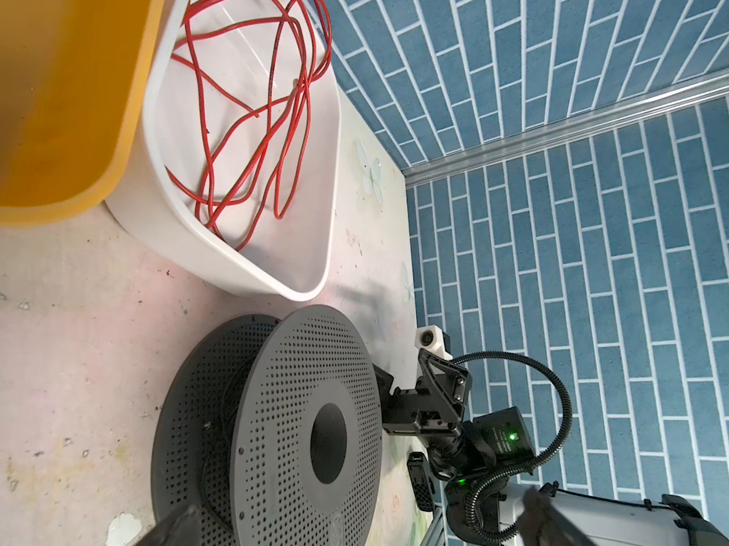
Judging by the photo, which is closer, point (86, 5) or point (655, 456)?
point (86, 5)

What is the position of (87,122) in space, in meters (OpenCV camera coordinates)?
(-0.123, -0.062, 0.160)

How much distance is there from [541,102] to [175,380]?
746mm

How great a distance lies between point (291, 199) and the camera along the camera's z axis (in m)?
0.336

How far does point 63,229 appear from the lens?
17.8cm

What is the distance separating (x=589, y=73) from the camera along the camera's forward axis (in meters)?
0.631

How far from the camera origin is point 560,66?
60.8 cm

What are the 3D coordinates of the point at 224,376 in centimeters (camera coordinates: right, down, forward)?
(-10.5, 7.3, 24.8)

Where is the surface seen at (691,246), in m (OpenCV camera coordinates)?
(0.587, -0.041, 0.640)

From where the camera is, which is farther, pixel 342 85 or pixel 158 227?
pixel 342 85

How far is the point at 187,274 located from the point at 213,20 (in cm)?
20.0

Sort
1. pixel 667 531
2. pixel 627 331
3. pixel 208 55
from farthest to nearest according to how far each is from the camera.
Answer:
1. pixel 627 331
2. pixel 667 531
3. pixel 208 55

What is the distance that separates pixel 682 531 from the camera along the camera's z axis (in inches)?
12.53

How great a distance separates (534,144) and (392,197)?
0.329 meters

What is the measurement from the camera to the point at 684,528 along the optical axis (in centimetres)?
31.8

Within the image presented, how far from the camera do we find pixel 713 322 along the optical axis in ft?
1.988

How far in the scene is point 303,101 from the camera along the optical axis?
330 millimetres

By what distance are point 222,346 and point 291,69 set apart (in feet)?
0.812

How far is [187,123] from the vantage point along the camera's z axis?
263mm

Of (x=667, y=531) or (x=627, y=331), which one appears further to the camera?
(x=627, y=331)

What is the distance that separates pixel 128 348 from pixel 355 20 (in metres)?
0.480

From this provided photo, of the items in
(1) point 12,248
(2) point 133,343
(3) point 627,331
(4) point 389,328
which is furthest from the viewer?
(3) point 627,331

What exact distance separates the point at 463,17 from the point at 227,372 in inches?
20.51
